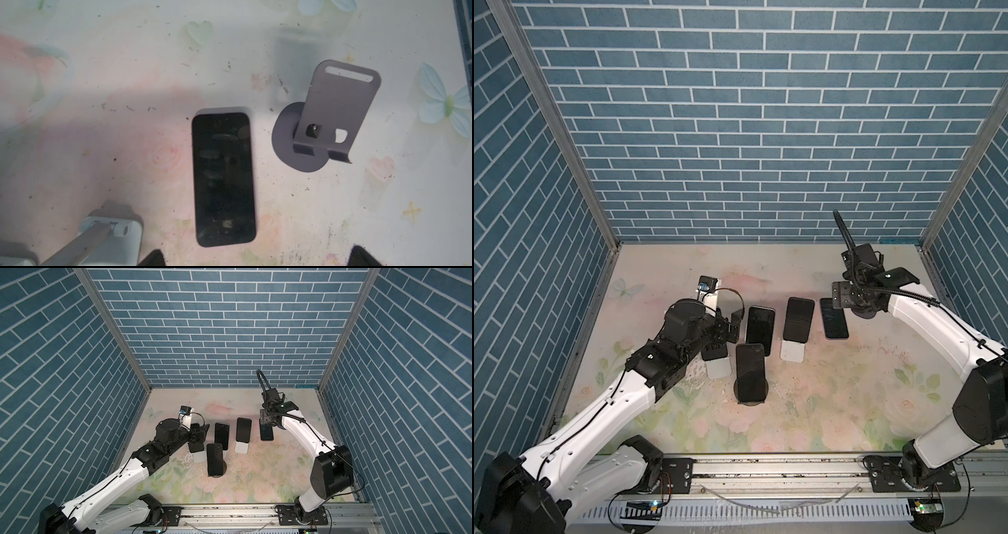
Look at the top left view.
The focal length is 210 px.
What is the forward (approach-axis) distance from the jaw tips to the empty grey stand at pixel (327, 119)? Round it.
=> Approximately 0.12 meters.
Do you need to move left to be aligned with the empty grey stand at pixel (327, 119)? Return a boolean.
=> False
